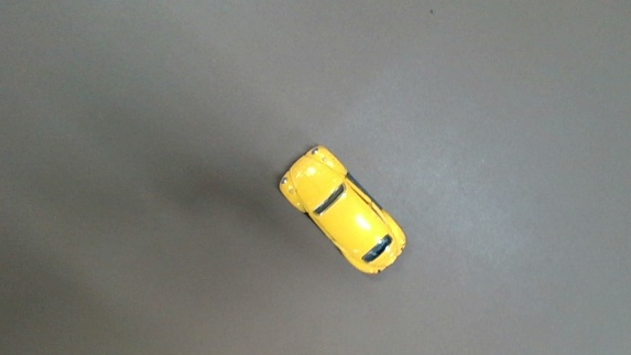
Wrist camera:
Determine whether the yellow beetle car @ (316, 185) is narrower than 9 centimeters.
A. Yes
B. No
A. Yes
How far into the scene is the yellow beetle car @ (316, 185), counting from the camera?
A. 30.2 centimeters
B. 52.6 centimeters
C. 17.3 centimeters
A. 30.2 centimeters
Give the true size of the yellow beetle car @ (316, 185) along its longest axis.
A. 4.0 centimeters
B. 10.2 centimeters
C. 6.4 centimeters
B. 10.2 centimeters
